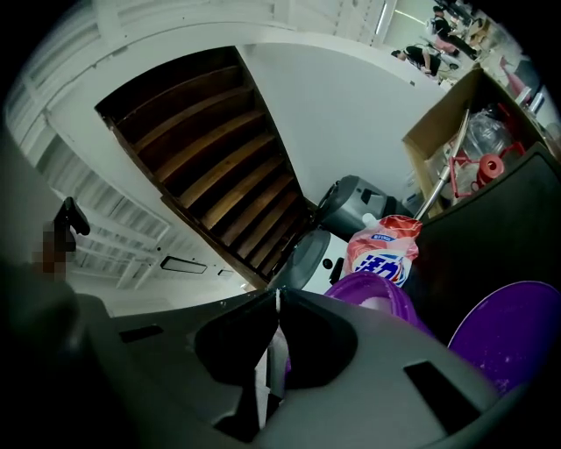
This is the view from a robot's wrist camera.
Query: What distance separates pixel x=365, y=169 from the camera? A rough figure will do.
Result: Roughly 1.06 m
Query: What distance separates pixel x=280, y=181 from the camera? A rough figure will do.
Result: Roughly 1.62 m
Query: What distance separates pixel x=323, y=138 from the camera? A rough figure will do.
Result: Roughly 1.09 m
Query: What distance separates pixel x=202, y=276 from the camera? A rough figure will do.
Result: Roughly 3.29 m
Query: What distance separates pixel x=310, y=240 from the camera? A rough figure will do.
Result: Roughly 0.68 m
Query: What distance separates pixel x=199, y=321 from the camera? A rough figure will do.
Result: Roughly 0.05 m
